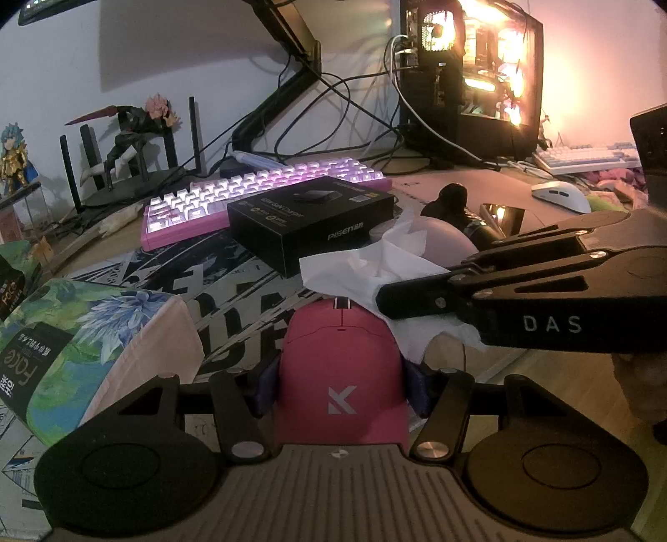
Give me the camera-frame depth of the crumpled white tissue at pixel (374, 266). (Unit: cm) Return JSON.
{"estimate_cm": 17.4}
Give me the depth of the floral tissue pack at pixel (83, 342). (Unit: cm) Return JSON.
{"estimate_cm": 10.1}
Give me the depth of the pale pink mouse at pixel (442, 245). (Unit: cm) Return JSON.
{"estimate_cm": 22.4}
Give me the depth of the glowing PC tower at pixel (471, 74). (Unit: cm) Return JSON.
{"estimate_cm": 52.4}
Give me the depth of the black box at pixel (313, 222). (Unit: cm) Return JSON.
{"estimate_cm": 24.1}
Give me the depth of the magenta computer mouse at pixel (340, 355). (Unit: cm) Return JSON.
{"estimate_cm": 12.7}
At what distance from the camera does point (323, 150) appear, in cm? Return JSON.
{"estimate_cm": 66.6}
